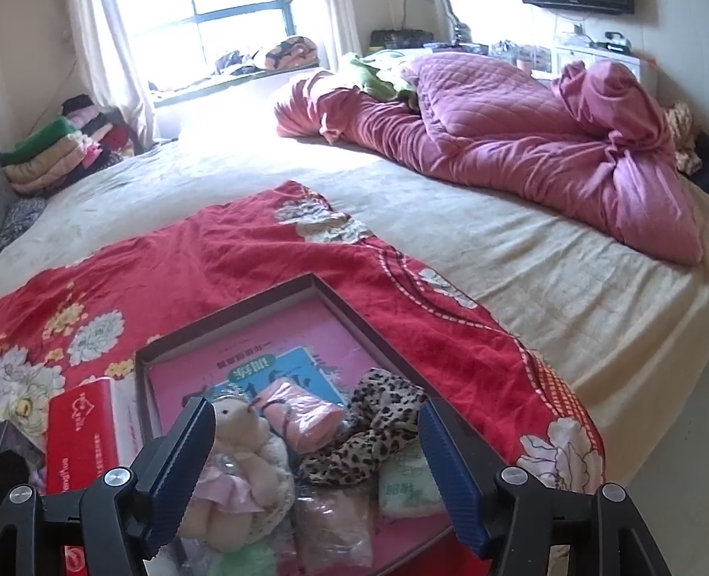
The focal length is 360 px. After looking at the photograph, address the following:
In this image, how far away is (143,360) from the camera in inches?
13.36

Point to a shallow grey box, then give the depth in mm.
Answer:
[233, 311], 386 mm

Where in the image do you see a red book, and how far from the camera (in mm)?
[83, 435], 194 mm

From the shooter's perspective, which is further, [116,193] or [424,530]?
[116,193]

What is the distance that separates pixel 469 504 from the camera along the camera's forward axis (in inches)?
2.79

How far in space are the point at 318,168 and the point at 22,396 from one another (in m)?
0.759

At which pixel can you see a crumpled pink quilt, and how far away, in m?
(504,141), 0.634 m

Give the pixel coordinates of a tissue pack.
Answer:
[407,485]

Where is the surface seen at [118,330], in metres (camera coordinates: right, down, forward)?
(-0.323, 0.056, 0.423)

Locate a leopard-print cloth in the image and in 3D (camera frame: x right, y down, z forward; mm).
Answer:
[374,429], at (15, 96, 234)

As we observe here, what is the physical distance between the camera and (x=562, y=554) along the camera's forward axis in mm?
200

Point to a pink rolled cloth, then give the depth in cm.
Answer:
(298, 417), 24.1 cm

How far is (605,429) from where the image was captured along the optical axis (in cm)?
24.7

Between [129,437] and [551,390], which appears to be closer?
[129,437]

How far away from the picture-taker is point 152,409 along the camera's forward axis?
0.986 ft

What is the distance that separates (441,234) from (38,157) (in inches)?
77.55

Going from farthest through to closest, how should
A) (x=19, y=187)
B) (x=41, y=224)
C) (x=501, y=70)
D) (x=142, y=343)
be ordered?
(x=19, y=187)
(x=41, y=224)
(x=501, y=70)
(x=142, y=343)

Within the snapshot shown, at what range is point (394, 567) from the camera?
0.546 feet

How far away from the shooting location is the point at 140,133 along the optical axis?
206.7 centimetres

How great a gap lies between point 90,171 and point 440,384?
1977 millimetres

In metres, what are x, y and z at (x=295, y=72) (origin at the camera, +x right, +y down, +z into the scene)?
(-0.450, -1.824, 2.659)

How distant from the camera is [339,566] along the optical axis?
0.173 m

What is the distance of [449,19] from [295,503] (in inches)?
125.50
